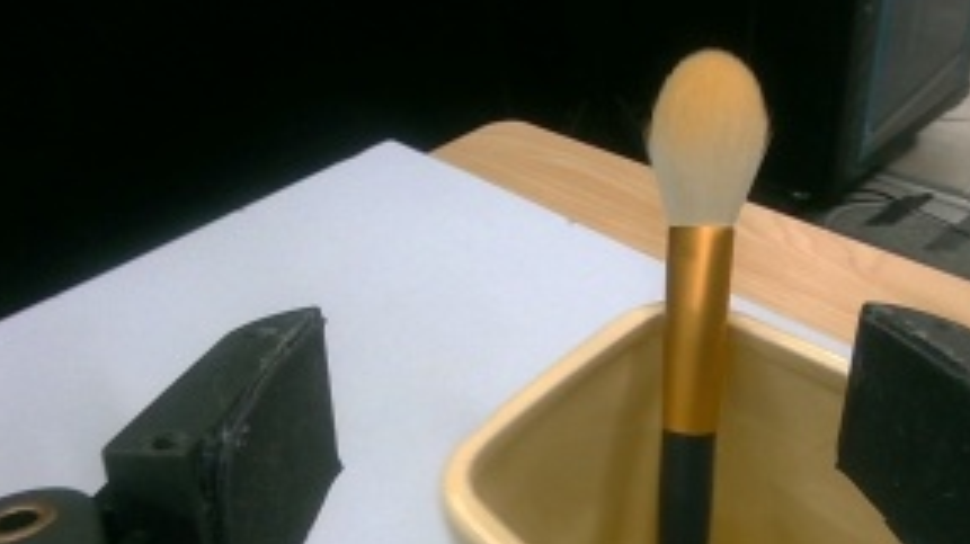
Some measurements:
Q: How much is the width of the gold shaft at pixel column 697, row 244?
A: Roughly 1.3 cm.
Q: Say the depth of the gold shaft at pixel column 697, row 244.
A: Roughly 16.1 cm.
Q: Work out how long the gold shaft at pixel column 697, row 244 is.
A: Roughly 4.6 cm.
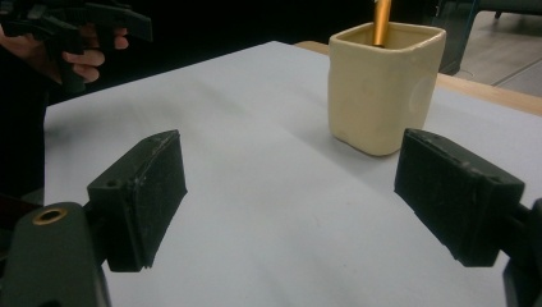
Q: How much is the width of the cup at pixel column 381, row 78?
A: Roughly 9.7 cm.
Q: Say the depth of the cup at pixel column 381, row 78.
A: Roughly 23.1 cm.
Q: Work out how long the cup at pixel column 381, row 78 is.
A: Roughly 13.9 cm.
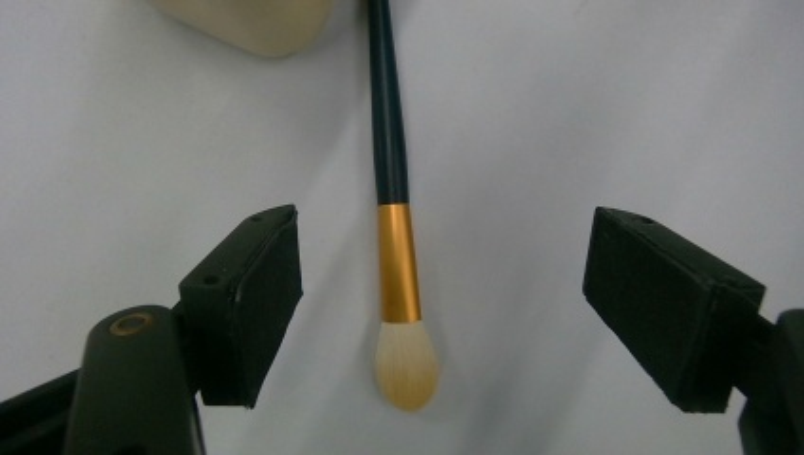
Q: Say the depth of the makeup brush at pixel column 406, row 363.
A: Roughly 15.5 cm.
